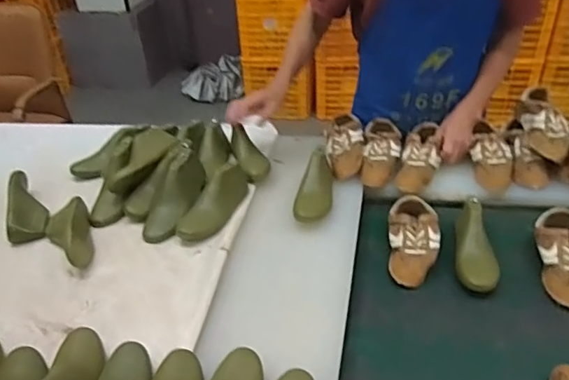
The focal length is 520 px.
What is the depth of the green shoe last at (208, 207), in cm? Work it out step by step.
Edges: (239, 166), (186, 243)
Physical span ~ 20.0 cm
Apparent span = sqrt((239 - 186)**2 + (243 - 166)**2) = 93 px
Depth = focal length * physical span / apparent span = 520 * 20.0 / 93 = 111.8 cm
